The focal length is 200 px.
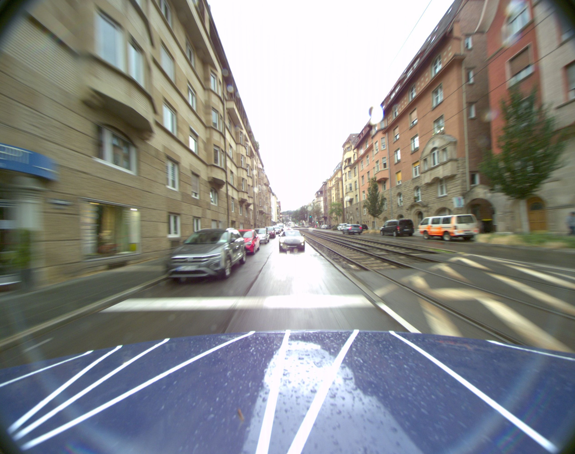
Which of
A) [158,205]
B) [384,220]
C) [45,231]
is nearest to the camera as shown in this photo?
[45,231]

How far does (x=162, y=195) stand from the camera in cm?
1065

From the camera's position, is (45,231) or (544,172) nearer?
(45,231)

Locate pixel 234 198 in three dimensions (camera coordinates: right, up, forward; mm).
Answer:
(-6704, 3808, 24907)

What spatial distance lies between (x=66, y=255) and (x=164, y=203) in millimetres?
5293

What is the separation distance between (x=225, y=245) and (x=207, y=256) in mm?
1324

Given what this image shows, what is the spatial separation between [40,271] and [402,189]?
3342 centimetres

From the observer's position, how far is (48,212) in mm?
5558

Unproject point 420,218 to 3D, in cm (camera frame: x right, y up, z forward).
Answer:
(1705, 144, 2606)

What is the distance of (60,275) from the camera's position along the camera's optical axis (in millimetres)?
5778

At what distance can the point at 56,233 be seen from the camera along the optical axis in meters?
5.70

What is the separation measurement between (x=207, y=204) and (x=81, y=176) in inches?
394

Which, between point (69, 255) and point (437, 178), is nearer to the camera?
point (69, 255)

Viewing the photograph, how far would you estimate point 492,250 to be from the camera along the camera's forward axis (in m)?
10.0

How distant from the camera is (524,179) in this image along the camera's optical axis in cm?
1070

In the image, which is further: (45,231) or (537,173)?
(537,173)

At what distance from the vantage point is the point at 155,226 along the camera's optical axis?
391 inches

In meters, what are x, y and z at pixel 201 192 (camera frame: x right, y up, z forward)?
(-6.65, 2.76, 15.41)

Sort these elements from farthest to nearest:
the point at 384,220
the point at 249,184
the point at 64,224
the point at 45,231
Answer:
the point at 384,220
the point at 249,184
the point at 64,224
the point at 45,231

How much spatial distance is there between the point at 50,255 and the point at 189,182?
888cm

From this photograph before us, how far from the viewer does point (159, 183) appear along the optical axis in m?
10.4

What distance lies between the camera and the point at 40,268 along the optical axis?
17.5ft

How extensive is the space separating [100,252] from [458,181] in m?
27.3
